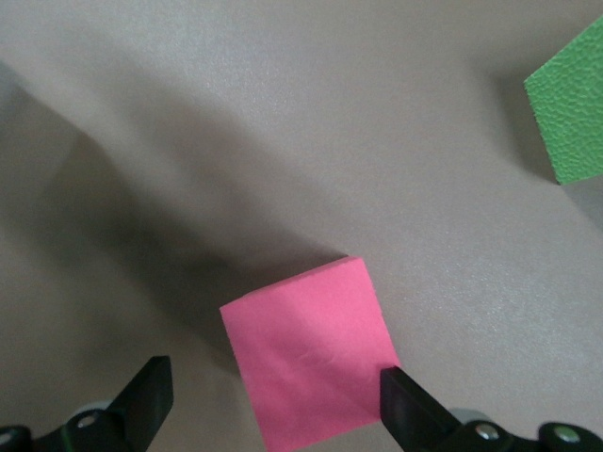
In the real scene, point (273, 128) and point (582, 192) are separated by 170 mm, point to point.
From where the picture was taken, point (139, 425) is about 119 mm away.
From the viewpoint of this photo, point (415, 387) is 121 mm away.
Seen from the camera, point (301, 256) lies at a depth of 199 mm.
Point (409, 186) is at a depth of 198 mm.
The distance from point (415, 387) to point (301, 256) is 95 mm.
